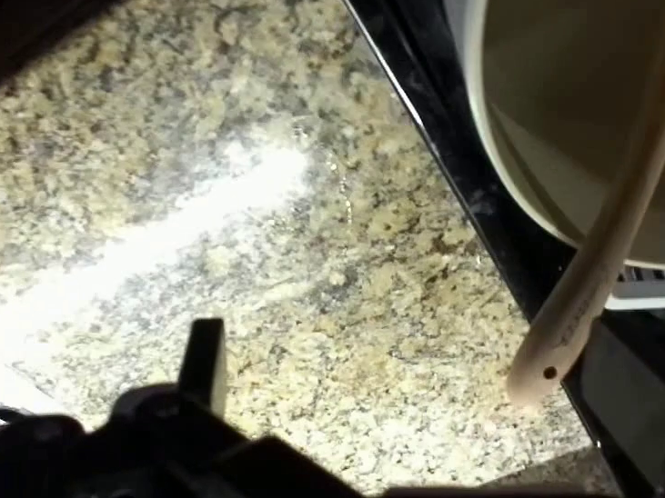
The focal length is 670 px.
Q1. dist pixel x=408, y=452 to pixel x=224, y=269?
1: 173 mm
2: 308 mm
3: 548 mm
4: 975 mm
A1. 2

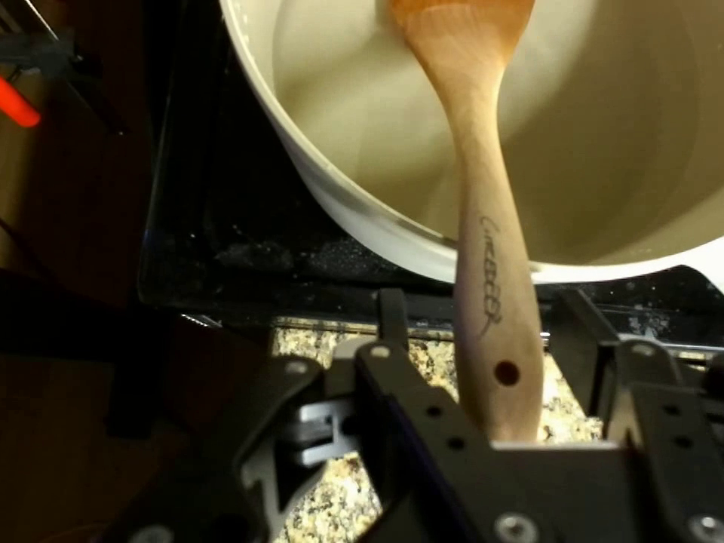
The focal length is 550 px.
Q2. dist pixel x=449, y=395 to the wooden spoon at pixel x=490, y=219?
1: 81 mm
2: 37 mm
A2. 1

